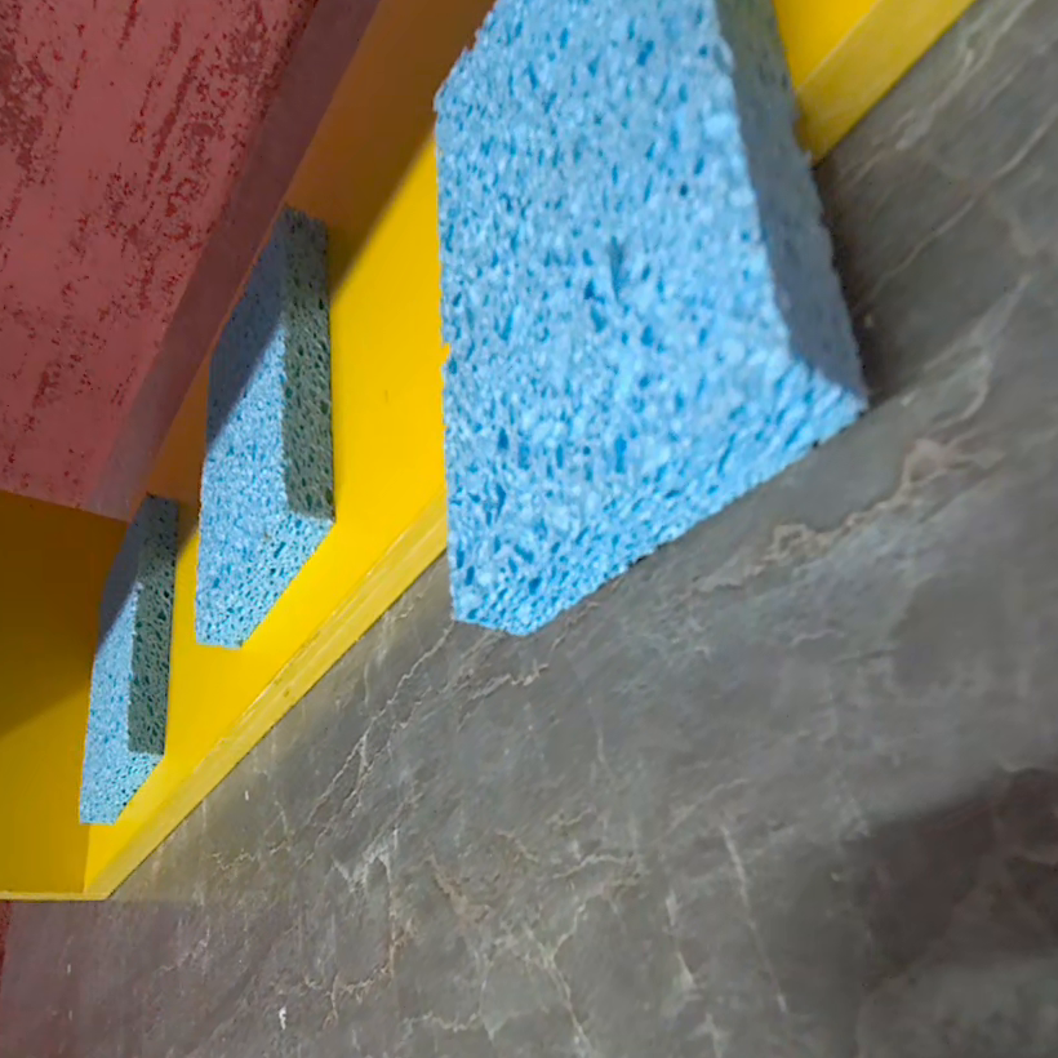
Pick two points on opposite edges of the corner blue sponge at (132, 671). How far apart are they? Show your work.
Physical span ≈ 12.9 cm
Edges: (118, 816), (149, 498)
Span in the image = √((149 - 118)² + (816 - 498)²) = 320 px
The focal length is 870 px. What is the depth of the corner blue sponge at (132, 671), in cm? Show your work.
Distance from the camera = focal length · physical span / span in the image = 870 · 12.9 / 320 = 35.1 cm
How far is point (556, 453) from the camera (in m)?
0.136
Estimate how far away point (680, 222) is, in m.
0.121
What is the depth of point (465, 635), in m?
0.203
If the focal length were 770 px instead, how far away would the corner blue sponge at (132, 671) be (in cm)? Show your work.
Distance from the camera = focal length · physical span / span in the image = 770 · 12.9 / 320 = 31.0 cm
